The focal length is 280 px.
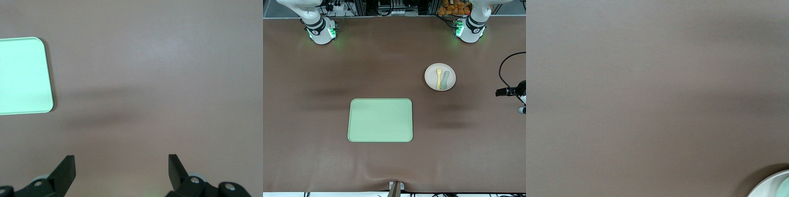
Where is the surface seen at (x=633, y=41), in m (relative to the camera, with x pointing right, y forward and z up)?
(-0.031, 0.407, 0.080)

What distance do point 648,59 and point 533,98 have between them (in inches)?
7.17

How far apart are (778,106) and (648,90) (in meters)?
0.20

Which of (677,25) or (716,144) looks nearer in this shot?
(677,25)

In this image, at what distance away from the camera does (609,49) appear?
0.41m

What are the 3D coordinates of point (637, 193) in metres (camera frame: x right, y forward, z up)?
(-0.035, 0.483, -0.166)

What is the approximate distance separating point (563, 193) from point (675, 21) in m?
0.34

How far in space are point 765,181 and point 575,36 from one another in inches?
14.59

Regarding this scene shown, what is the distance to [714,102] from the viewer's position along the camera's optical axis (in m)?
0.42

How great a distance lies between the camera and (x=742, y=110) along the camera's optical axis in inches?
16.75

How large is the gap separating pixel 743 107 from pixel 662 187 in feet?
0.65

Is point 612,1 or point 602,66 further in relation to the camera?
point 602,66

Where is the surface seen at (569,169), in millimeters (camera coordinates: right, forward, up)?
(-144, 476, -119)

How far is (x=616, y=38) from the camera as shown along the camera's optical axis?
16.03 inches

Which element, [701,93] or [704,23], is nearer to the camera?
[704,23]

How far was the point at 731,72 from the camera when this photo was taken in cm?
40.9

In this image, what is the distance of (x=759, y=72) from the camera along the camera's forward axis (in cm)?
40.6

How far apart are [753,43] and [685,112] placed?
144 millimetres

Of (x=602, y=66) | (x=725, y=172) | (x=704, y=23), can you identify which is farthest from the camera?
(x=725, y=172)

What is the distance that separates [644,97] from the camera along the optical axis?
0.43m

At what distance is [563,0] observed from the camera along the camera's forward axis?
39.8 centimetres

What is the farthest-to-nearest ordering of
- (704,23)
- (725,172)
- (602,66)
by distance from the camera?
1. (725,172)
2. (602,66)
3. (704,23)

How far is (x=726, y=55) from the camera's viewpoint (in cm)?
40.3
